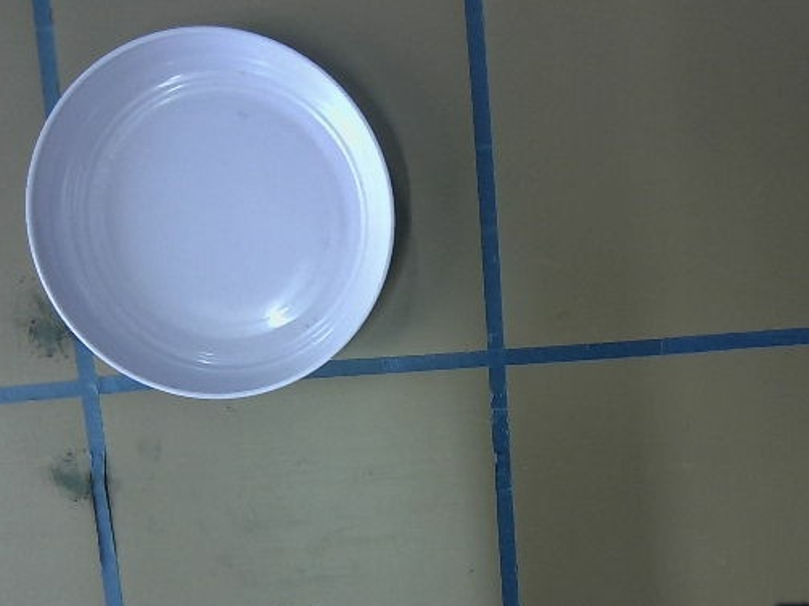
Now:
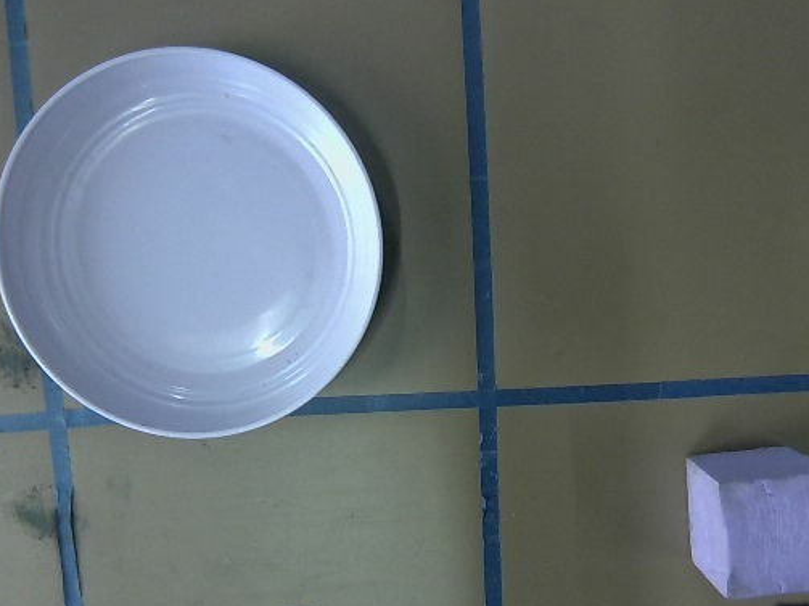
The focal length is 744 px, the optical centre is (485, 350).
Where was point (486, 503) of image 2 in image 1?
[498, 458]
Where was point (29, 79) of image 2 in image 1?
[56, 62]
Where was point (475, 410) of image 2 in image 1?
[485, 369]
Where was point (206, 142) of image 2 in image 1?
[224, 118]
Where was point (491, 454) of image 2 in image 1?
[501, 410]
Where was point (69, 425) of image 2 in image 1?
[101, 391]
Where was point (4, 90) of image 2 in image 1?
[31, 74]
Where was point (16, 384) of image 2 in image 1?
[50, 354]
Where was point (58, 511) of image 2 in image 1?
[92, 474]
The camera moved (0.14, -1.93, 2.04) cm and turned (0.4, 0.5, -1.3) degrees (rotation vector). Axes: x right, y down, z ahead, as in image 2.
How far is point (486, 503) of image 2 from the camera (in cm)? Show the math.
In image 1: (498, 458)
Lens distortion: small
With the camera's turn undone = (498, 458) rotated by (-0.4, -0.5, 1.3) degrees = (489, 463)
Shift in y = 463 - 503 = -40 px
Pixels from centre = 463 - 350 = 113 px
Depth = (focal length * move down - pixels from centre * move ahead) / shift = (744 * (-1.93) - 113 * 2.04) / (-40) = (-1435.92 - 230.52) / (-40) = -1666.44 / (-40) = 41.7 cm
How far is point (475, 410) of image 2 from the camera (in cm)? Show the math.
In image 1: (485, 369)
Lens distortion: small
With the camera's turn undone = (485, 369) rotated by (-0.4, -0.5, 1.3) degrees = (478, 374)
Shift in y = 374 - 410 = -36 px
Pixels from centre = 374 - 350 = 24 px
Depth = (focal length * move down - pixels from centre * move ahead) / shift = (744 * (-1.93) - 24 * 2.04) / (-36) = (-1435.92 - 48.96) / (-36) = -1484.88 / (-36) = 41.2 cm
